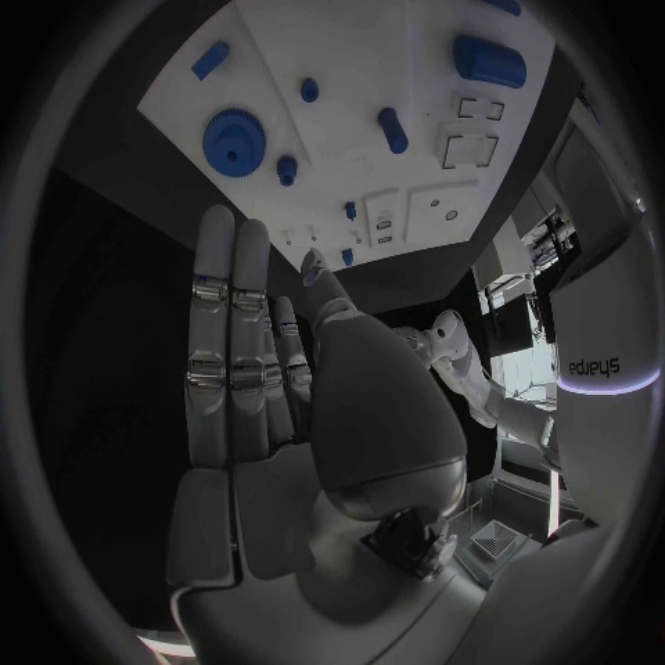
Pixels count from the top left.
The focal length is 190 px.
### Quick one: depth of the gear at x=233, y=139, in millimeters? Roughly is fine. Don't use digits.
one hundred fifteen millimetres

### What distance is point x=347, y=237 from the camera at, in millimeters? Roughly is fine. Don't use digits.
three hundred four millimetres

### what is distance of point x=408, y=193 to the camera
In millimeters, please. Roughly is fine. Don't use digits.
two hundred twenty millimetres

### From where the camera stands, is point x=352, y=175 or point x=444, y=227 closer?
point x=352, y=175

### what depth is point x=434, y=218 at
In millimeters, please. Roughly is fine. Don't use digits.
two hundred fifty-six millimetres

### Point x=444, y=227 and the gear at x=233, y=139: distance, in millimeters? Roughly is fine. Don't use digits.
three hundred thirty-seven millimetres

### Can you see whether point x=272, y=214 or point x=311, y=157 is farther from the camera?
point x=272, y=214

